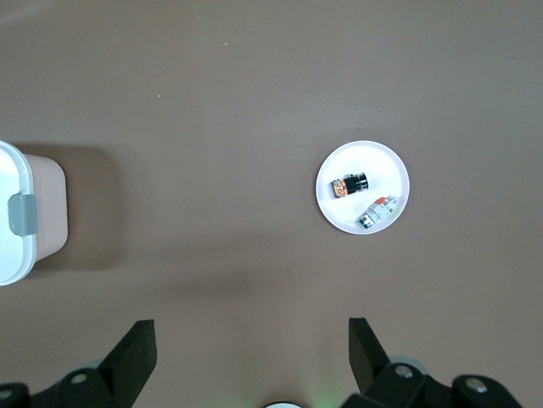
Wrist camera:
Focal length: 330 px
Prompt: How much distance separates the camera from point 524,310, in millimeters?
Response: 688

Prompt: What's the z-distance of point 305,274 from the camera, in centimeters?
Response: 68.2

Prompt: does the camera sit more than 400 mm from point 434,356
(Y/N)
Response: Y

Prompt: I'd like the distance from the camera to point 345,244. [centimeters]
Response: 67.5

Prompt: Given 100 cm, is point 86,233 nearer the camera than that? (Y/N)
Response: Y

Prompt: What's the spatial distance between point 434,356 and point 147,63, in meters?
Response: 0.849

